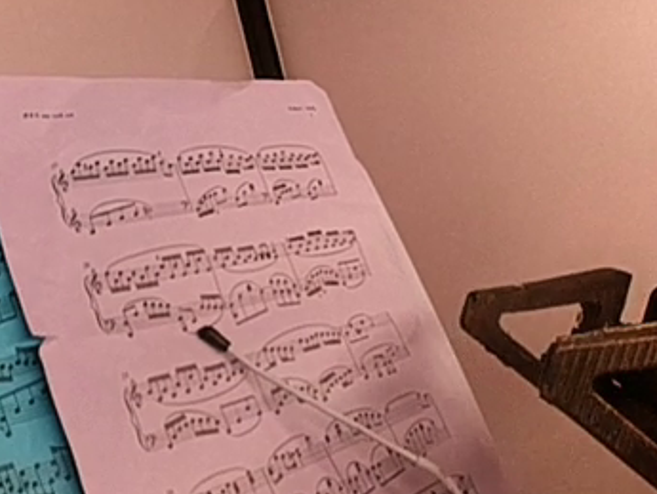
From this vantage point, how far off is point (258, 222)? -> 0.309 m
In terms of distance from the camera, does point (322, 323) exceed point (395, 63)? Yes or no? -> no
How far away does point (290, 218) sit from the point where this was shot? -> 0.323 m
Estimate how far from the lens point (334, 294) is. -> 0.318 m
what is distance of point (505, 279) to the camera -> 0.793 m
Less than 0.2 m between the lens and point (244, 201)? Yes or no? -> no
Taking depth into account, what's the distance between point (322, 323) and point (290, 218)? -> 0.055 m
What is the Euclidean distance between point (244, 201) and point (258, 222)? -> 0.012 m
